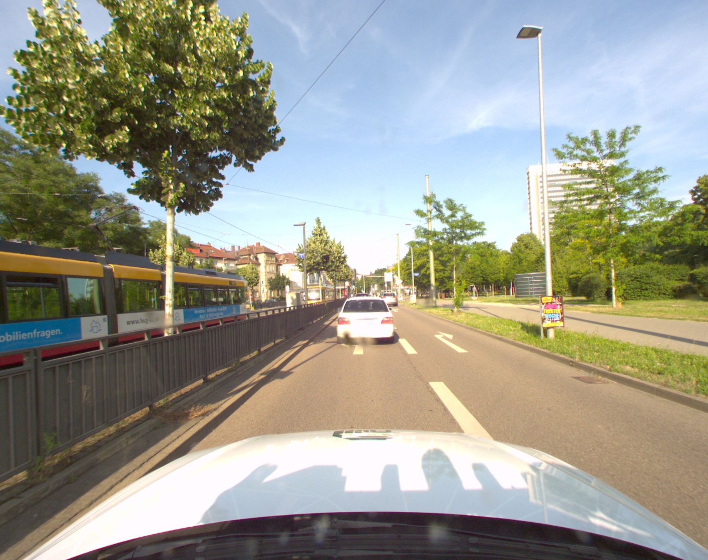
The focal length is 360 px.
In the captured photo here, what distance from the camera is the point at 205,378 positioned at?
5515mm

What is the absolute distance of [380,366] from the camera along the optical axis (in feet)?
25.1

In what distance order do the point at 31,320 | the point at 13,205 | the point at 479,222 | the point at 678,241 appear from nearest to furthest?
the point at 31,320, the point at 678,241, the point at 479,222, the point at 13,205

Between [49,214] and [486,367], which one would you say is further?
[49,214]

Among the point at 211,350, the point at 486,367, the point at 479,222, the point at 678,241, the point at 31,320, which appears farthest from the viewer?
the point at 479,222

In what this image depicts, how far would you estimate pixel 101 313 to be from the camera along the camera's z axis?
38.8 ft

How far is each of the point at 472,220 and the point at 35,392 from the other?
21.4 m

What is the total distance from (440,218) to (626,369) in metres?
15.7

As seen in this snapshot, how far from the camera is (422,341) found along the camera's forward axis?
11.5 m

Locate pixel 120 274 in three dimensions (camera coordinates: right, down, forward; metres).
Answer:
(-8.35, -0.16, 13.00)

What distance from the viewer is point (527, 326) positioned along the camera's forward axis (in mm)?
12364

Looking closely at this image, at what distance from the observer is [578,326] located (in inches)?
471

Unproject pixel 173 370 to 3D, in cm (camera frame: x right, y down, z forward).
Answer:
(-234, 117, 466)

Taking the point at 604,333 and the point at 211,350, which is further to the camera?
the point at 604,333

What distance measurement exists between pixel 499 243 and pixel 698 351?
56578 millimetres

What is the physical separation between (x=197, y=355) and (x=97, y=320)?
8.66 meters

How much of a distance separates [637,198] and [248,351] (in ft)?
65.1

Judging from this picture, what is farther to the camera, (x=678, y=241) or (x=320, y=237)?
(x=320, y=237)

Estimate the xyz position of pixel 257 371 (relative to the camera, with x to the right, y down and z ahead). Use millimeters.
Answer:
(-1836, 1729, 6806)

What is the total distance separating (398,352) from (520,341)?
354 cm

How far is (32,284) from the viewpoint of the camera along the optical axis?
12080mm

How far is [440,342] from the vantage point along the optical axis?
1103cm

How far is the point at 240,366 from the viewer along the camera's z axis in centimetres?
685
